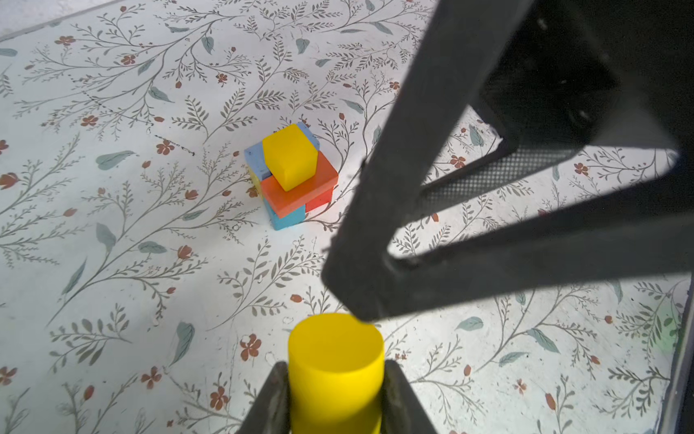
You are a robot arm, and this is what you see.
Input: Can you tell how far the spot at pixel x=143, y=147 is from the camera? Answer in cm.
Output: Depth: 26.7 cm.
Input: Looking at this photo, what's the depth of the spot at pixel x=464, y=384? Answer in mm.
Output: 221 mm from the camera.
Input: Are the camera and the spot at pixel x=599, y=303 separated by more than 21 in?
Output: No
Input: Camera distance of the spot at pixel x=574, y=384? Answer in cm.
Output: About 23.5 cm.
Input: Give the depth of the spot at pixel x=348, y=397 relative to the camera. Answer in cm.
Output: That's 7.3 cm.
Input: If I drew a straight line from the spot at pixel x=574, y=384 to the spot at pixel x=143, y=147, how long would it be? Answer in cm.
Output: Straight line: 44.1 cm.
